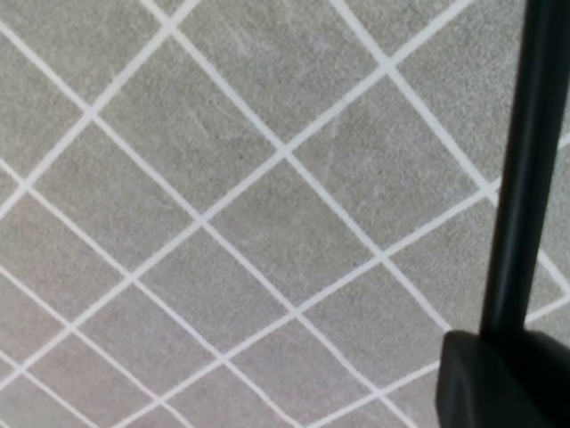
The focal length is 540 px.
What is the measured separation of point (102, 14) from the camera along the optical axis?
15.7 cm

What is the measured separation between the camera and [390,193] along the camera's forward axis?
0.554 ft

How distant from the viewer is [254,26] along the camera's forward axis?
0.498ft

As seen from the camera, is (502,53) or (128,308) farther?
(128,308)

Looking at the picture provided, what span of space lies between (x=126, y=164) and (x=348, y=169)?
7.3 cm

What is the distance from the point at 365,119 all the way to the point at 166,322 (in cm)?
10.9

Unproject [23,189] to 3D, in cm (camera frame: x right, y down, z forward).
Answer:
(-8.7, -1.4, 18.9)

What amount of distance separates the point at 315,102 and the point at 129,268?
3.65 inches

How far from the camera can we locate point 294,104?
161 millimetres

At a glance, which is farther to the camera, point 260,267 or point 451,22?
point 260,267

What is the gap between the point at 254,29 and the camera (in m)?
0.152

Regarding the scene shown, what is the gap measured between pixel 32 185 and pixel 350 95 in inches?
4.42

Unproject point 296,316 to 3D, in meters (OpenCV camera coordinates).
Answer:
(0.008, 0.032, 0.199)

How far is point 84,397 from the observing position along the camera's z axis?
23.4cm

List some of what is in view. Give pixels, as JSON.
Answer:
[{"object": "pen", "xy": [525, 170]}]

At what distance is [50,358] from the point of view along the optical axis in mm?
226

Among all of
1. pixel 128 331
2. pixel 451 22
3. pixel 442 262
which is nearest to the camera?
pixel 451 22

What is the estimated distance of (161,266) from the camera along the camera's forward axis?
19.7 cm
